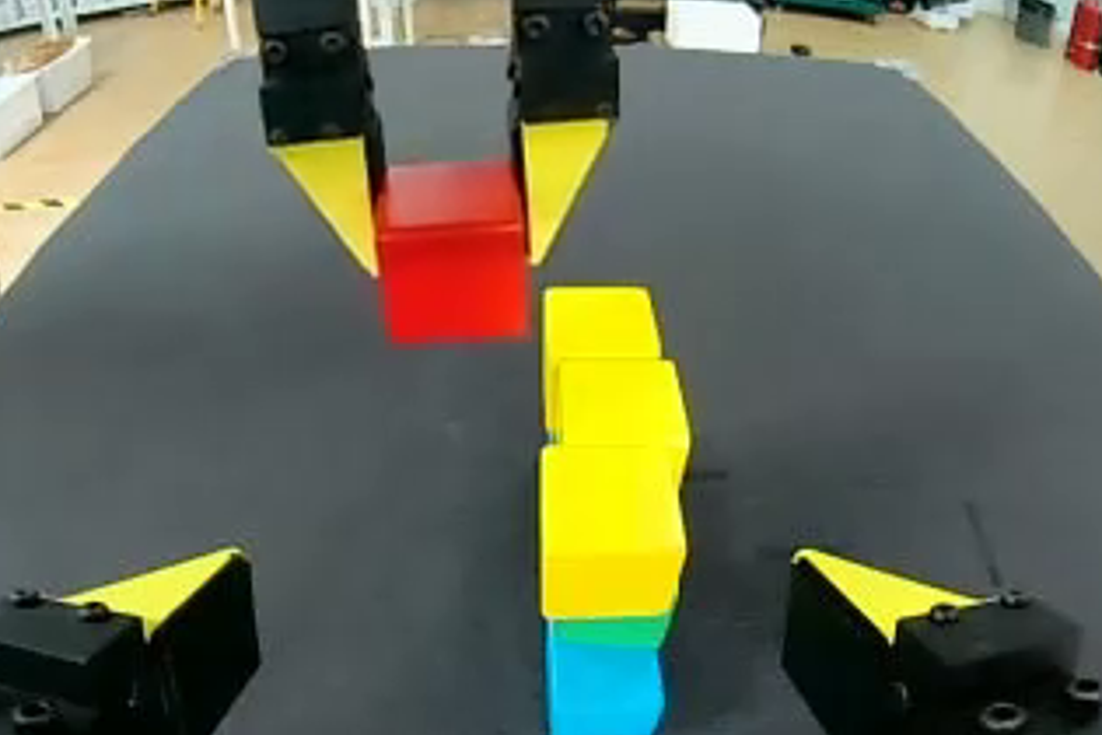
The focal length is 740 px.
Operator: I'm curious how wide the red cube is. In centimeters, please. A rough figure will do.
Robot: 3cm
